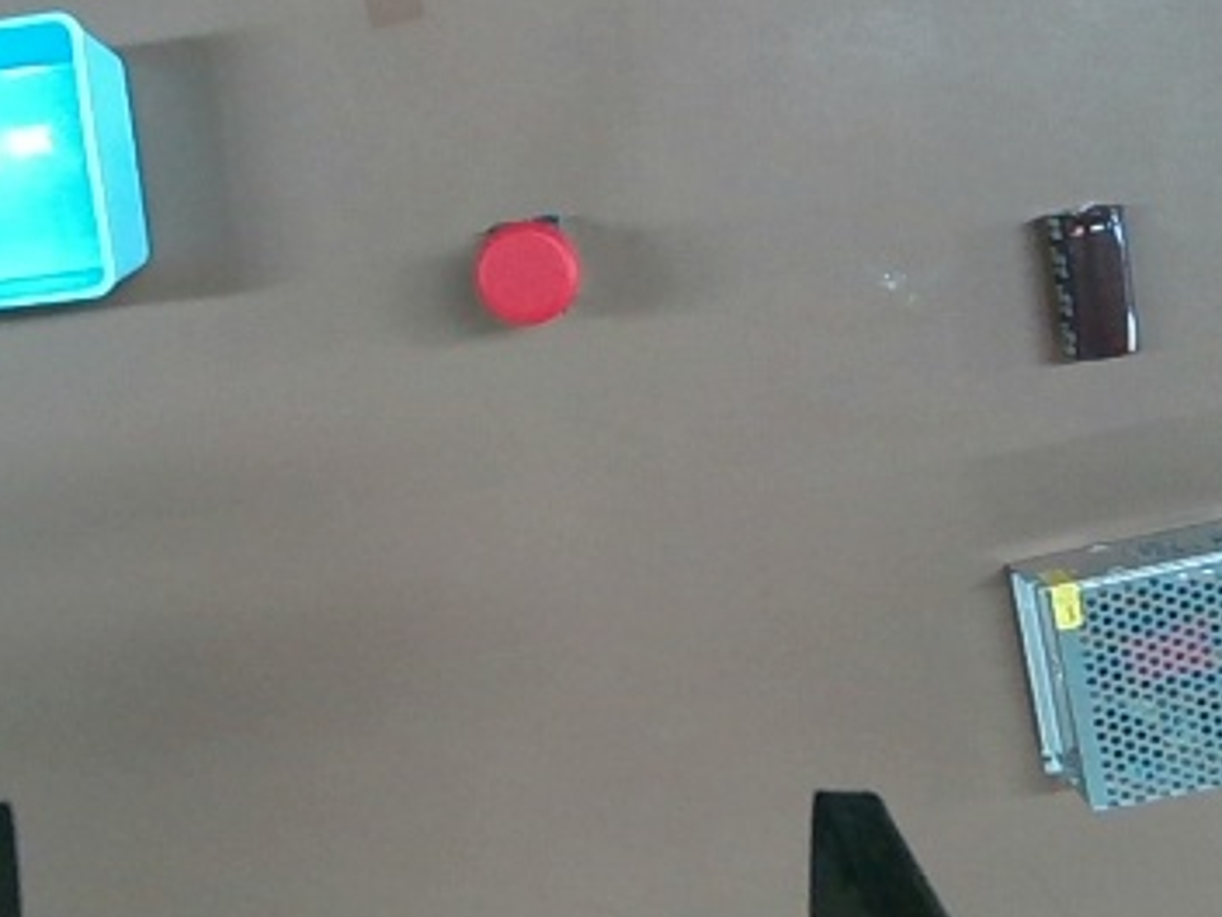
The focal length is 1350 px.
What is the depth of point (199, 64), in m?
0.575
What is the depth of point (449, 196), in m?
0.577
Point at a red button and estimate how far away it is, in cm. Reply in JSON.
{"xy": [532, 269], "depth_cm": 50.5}
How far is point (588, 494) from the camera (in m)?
0.587
